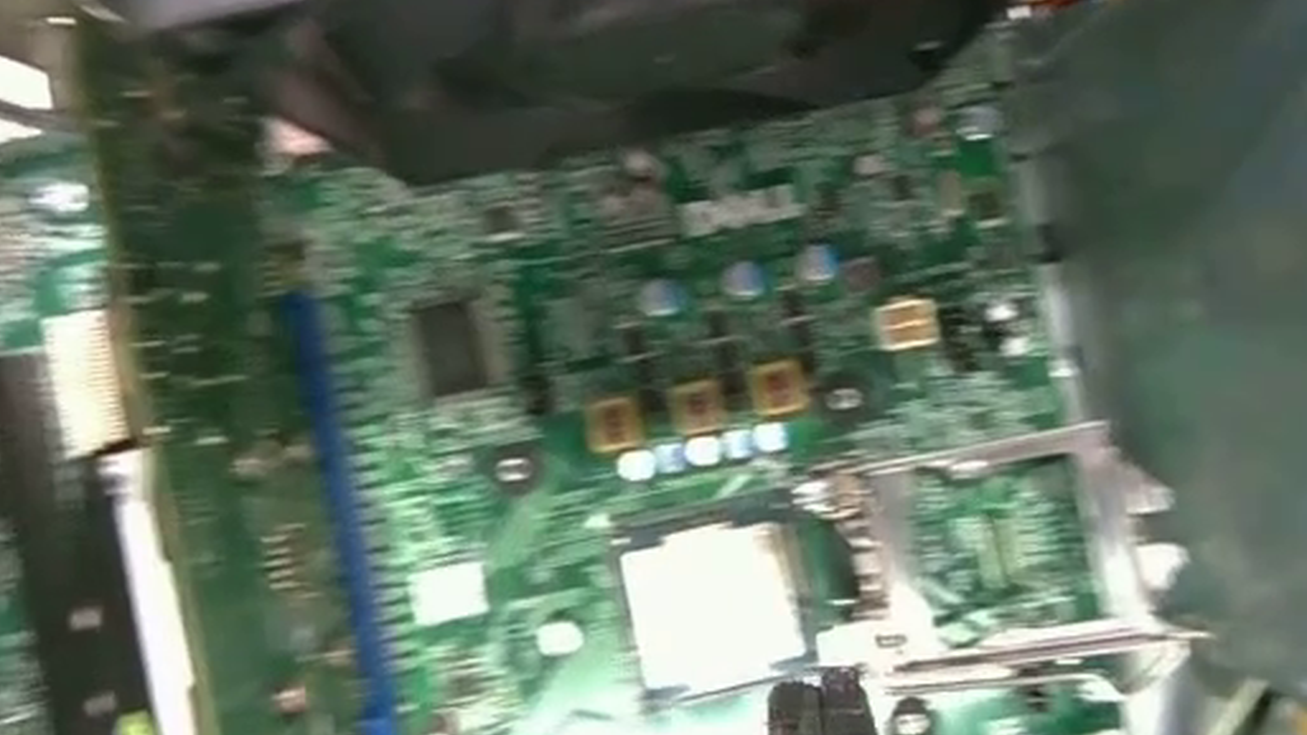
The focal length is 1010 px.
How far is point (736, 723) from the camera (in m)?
0.224
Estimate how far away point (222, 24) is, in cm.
8.6
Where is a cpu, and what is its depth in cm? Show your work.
Location: (715, 604)
Opposite edges: (633, 625), (794, 589)
Size in pixels = √((794 - 633)² + (625 - 589)²) = 165 px
True size ≈ 3.6 cm
Distance = focal length · true size / size in pixels = 1010 · 3.6 / 165 = 22.0 cm
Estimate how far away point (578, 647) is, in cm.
22.3
